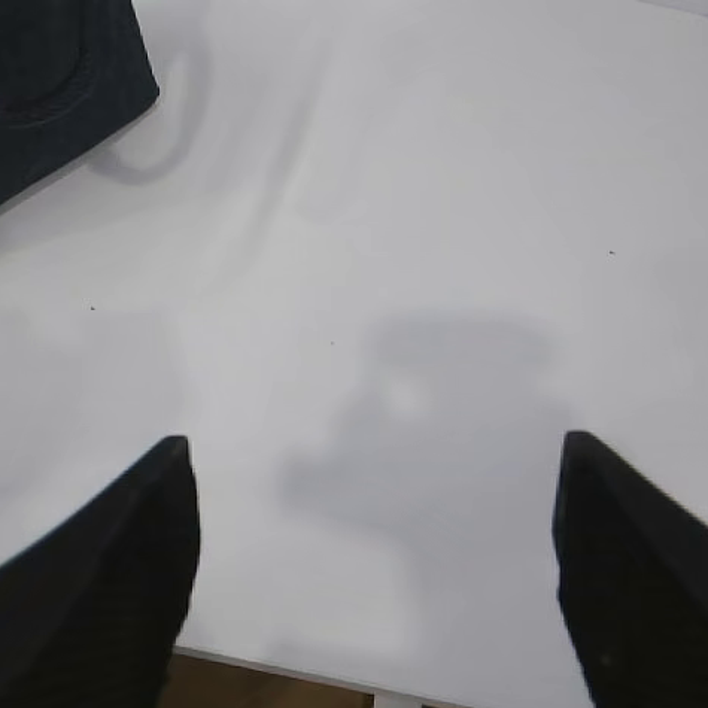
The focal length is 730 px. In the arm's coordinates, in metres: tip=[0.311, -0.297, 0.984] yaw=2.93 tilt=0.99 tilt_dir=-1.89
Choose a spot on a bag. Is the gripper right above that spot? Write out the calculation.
Bag: pixel (8, 88)
Spot straight below the gripper: (281, 670)
Error right in the image ≈ -0.145 m
Error up in the image ≈ 0.239 m
Image right, in the arm's axes = (cos(yaw), sin(yaw)) = (cos(2.93), sin(2.93)) = (-0.978, 0.210)
Image up, in the arm's axes = (-sin(yaw), cos(yaw)) = (-0.210, -0.978)
Move = error right * image right + error up * image up = -0.145 * (-0.978, 0.210) + 0.239 * (-0.210, -0.978) = (0.092, -0.264) m
New position = tip + move = (0.311, -0.297) + (0.092, -0.264) = (0.403, -0.561) m
Distance to move = sqrt(0.092^2 + (-0.264)^2) = 0.280 m
Lined up (within 0.02 m)? 0.280 >= 0.02, so no
